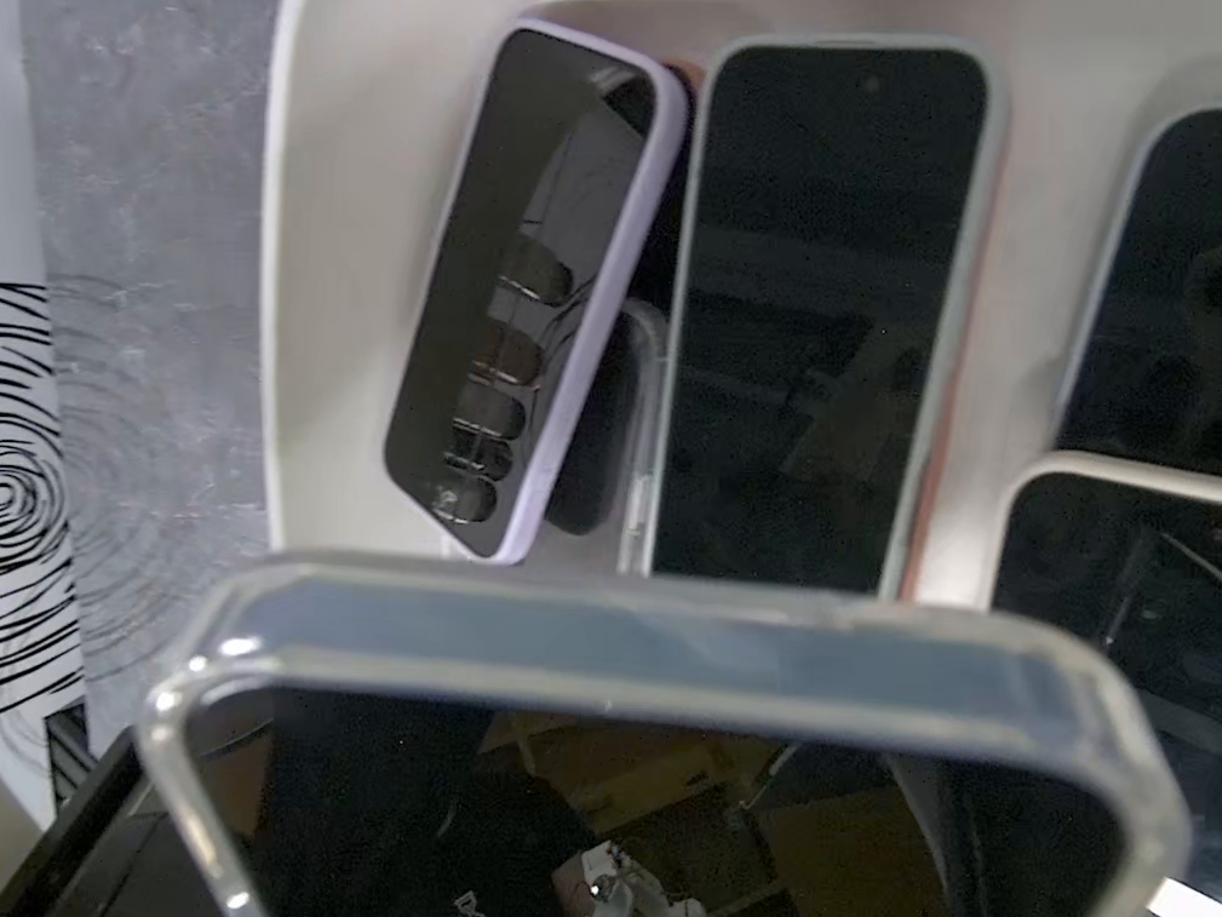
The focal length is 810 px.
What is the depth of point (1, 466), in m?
0.603
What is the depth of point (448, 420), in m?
0.278
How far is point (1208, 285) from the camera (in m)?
0.179
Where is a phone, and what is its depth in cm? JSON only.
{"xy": [850, 132], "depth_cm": 19.5}
